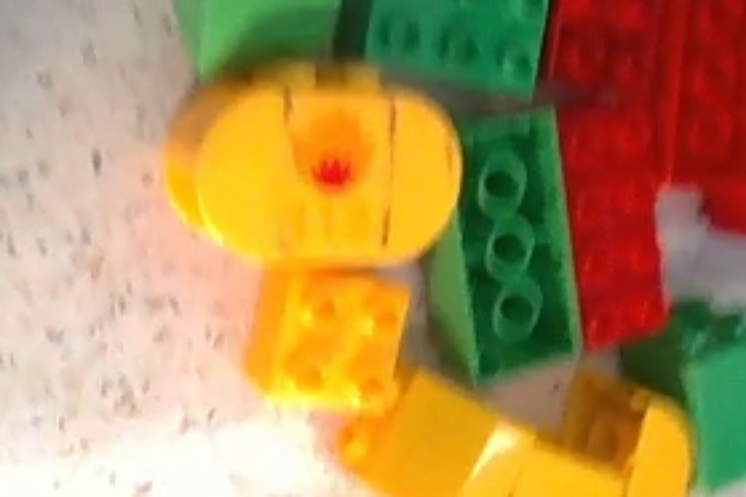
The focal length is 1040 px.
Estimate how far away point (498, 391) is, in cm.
28.4
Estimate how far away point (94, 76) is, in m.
0.24
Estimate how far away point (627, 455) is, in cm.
26.9
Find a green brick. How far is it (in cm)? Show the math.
Location: (501, 276)
Opposite edges: (480, 117), (511, 372)
Span in pixels = sqrt((511 - 480)**2 + (372 - 117)**2) = 257 px
Actual span ~ 6.5 cm
Depth = focal length * actual span / span in pixels = 1040 * 6.5 / 257 = 26.3 cm
